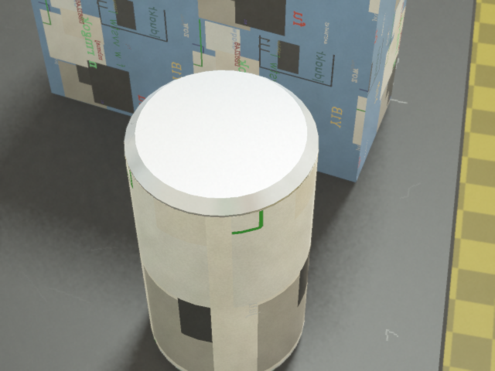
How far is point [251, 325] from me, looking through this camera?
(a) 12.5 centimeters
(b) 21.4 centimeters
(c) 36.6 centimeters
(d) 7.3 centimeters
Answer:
(c)
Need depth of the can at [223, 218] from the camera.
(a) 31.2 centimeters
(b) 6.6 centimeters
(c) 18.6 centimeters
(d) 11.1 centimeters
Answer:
(a)
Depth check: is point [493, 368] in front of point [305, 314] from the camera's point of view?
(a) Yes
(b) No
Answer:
(b)
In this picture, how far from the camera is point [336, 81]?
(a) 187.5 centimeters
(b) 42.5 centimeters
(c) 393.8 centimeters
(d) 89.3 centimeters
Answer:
(b)
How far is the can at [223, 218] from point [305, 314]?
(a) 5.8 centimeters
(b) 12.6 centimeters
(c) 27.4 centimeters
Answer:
(b)
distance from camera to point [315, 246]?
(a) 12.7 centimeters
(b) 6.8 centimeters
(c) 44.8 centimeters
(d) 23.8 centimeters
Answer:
(c)
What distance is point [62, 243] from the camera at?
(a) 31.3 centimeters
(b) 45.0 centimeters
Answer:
(b)
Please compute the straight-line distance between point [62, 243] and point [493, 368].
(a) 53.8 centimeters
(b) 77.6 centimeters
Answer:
(b)
